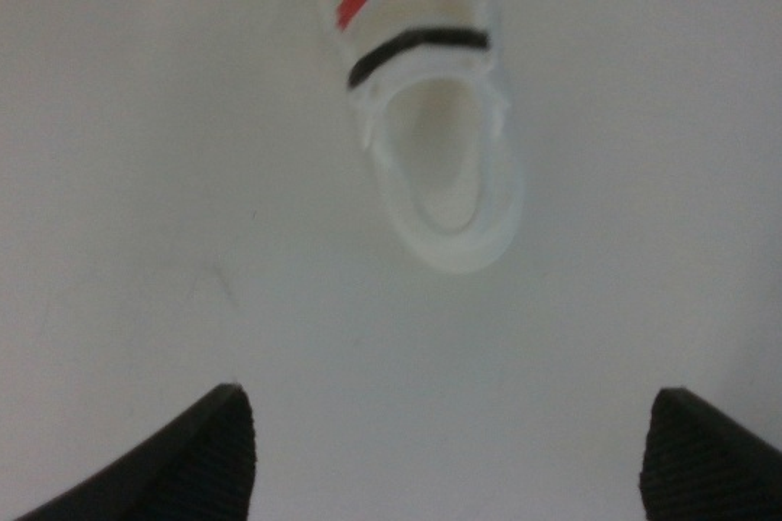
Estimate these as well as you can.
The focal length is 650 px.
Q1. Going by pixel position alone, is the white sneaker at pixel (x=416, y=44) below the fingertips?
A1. No.

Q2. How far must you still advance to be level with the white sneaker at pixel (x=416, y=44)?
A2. Approx. 84 mm.

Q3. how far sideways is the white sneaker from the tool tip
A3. Left by 5 mm.

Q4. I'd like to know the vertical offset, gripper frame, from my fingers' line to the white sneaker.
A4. Up by 66 mm.

